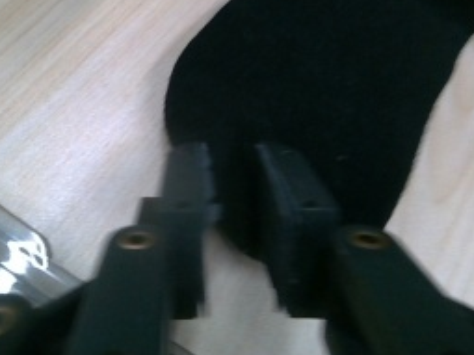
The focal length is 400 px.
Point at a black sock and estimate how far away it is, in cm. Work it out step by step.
Position in the image: (313, 71)
Edge pixels: (221, 10), (422, 130)
Apparent span = sqrt((422 - 221)**2 + (130 - 10)**2) = 234 px
Real span ~ 7.7 cm
Depth = focal length * real span / apparent span = 400 * 7.7 / 234 = 13.2 cm
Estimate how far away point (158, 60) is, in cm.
13.0
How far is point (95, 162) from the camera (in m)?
0.112
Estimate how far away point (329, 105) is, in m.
0.117
